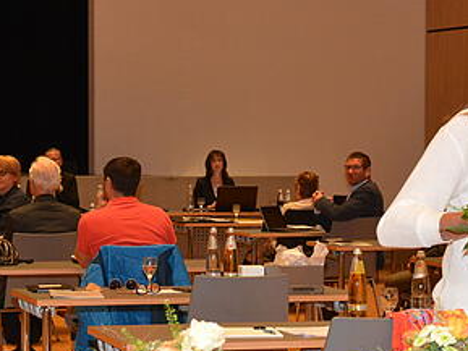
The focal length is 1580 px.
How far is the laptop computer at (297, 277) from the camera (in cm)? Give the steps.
Edges: (265, 274), (324, 275)
Physical span ≈ 27.6 cm
Apparent span = √((324 - 265)² + (275 - 274)²) = 59 px
Depth = focal length · physical span / apparent span = 1580 · 27.6 / 59 = 739.1 cm
